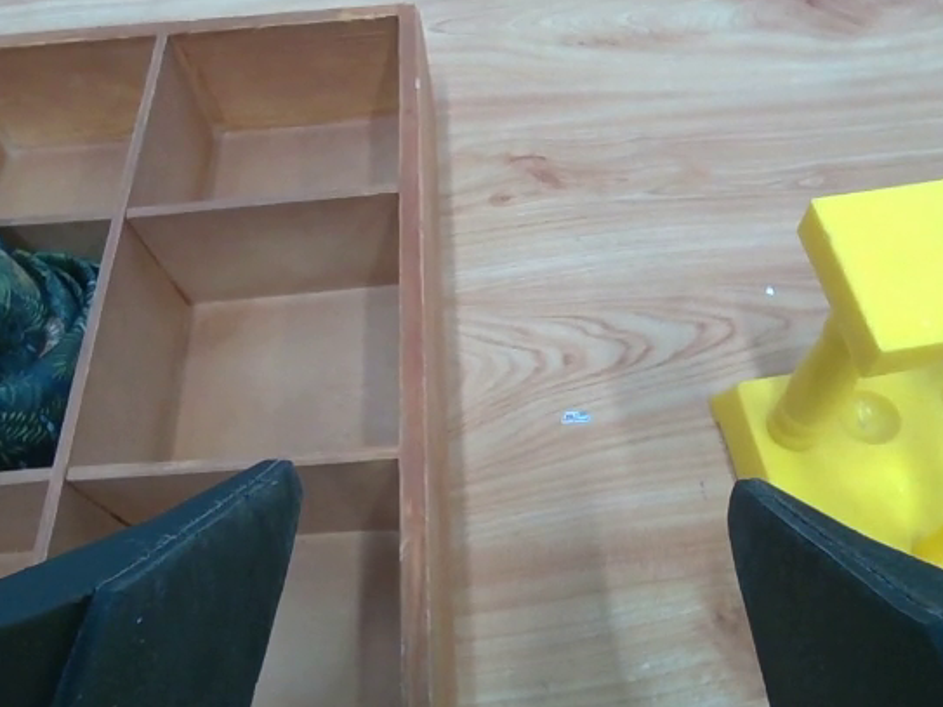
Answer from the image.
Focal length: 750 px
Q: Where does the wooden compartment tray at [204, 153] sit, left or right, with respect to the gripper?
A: Left.
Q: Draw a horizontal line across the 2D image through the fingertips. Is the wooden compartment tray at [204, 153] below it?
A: No.
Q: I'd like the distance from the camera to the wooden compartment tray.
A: 0.281 m.
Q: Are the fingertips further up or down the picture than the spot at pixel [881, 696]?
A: Up.
